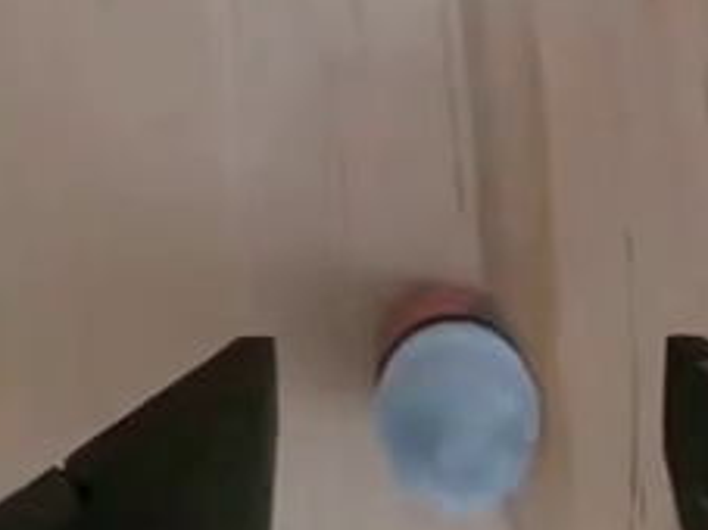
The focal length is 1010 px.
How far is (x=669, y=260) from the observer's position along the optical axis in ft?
0.450

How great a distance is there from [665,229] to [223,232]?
6.1 cm

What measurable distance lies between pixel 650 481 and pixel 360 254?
0.051m

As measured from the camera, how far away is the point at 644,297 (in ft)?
0.452

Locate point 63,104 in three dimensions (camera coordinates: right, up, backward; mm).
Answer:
(-40, 22, -141)

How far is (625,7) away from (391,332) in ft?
0.179

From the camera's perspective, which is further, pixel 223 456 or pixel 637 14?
pixel 637 14

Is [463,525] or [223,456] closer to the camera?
[223,456]

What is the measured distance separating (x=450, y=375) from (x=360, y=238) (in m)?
0.039

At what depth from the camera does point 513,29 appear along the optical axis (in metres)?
0.135

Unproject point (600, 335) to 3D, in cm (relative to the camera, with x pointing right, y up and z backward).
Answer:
(3.4, -1.0, -13.9)

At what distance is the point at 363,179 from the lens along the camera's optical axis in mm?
139

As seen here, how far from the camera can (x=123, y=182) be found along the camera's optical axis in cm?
14.2

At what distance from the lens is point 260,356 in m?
0.102

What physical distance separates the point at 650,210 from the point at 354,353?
0.045 metres

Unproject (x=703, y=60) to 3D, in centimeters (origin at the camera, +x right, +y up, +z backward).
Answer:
(4.7, 2.8, -13.4)

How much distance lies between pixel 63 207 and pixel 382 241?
0.147ft

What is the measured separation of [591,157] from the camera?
136 mm

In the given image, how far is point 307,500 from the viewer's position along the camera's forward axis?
0.145 meters

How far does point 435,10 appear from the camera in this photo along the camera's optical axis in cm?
13.6
